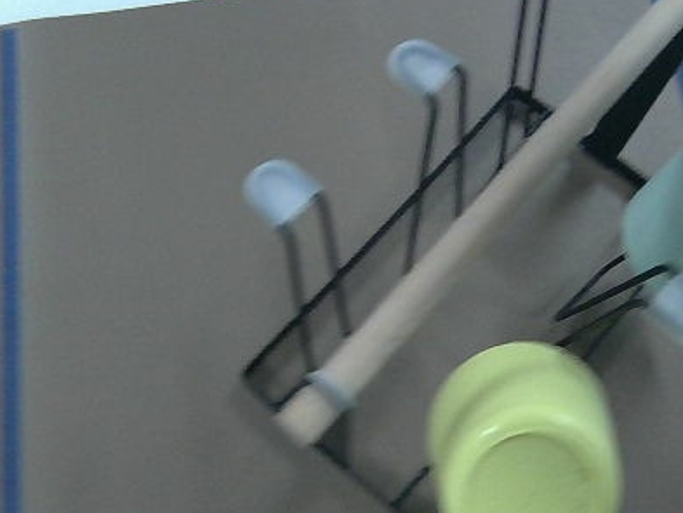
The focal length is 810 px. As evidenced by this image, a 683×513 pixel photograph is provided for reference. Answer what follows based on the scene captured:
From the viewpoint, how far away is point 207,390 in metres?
0.430

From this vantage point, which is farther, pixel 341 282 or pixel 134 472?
pixel 341 282

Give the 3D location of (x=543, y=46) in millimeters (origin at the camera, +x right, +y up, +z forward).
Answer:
(127, 132, 507)

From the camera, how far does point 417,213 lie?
465 millimetres

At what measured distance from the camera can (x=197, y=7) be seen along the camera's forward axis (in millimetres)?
518

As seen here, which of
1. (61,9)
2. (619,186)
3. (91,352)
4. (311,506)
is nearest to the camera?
(311,506)

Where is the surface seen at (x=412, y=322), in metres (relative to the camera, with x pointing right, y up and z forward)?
(0.023, -0.022, 0.264)

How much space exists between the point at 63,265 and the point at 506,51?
0.293 meters

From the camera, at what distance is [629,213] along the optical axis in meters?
0.397

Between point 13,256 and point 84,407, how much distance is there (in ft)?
0.315

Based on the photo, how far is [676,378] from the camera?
1.416ft

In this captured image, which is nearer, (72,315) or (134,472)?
(134,472)

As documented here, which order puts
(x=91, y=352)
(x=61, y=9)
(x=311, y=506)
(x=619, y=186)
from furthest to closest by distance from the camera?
1. (x=61, y=9)
2. (x=619, y=186)
3. (x=91, y=352)
4. (x=311, y=506)

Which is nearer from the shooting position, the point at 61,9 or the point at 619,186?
the point at 619,186

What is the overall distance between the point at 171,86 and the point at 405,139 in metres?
0.144

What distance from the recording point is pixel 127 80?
1.633 ft

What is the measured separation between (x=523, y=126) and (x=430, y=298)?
250 millimetres

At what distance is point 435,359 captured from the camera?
434 mm

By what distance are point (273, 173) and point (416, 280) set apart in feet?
0.229

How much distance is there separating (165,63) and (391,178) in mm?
155

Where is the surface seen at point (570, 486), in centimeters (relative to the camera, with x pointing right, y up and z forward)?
(7.7, -7.7, 26.5)

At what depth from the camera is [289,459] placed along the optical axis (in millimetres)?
418

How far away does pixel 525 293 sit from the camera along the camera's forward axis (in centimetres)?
44.8
